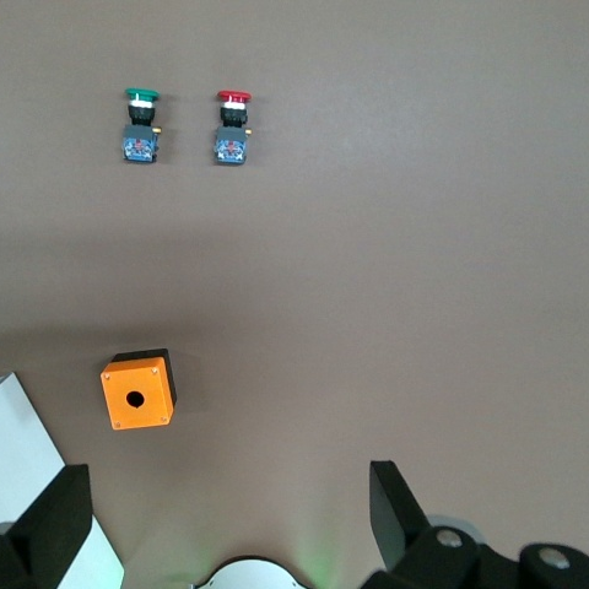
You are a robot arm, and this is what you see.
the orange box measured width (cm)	8.3
